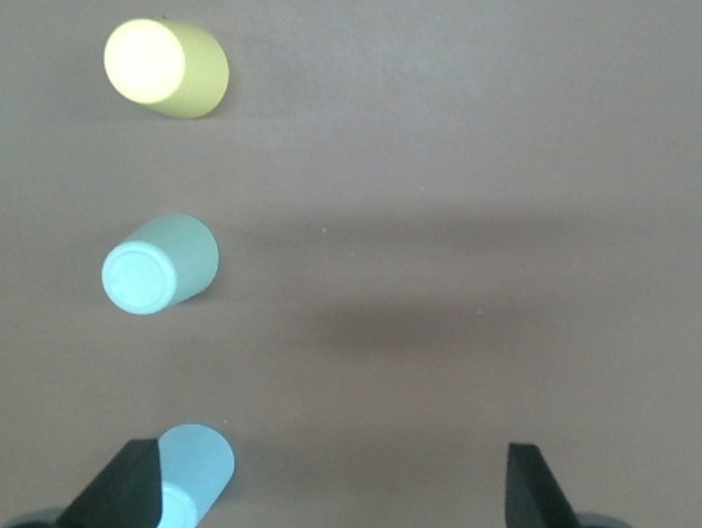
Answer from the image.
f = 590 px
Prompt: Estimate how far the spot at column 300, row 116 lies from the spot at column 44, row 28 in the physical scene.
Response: 22.2 cm.

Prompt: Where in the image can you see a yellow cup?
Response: column 164, row 69

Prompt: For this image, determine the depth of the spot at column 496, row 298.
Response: 51.3 cm.

